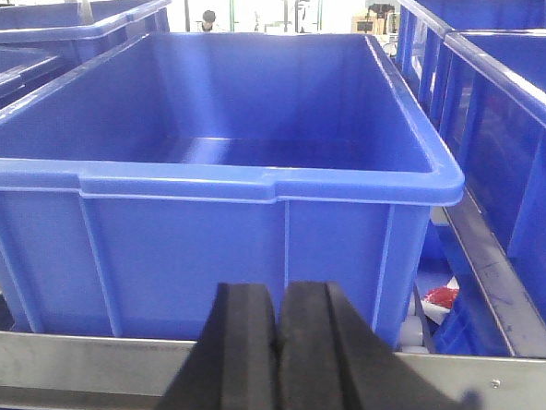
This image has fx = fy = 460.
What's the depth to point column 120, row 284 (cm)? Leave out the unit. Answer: 34.5
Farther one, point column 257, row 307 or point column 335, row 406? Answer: point column 257, row 307
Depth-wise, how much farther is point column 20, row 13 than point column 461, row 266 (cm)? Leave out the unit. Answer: 35.3
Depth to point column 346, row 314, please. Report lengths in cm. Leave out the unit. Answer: 9.8
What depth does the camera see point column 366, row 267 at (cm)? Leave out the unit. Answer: 31.9
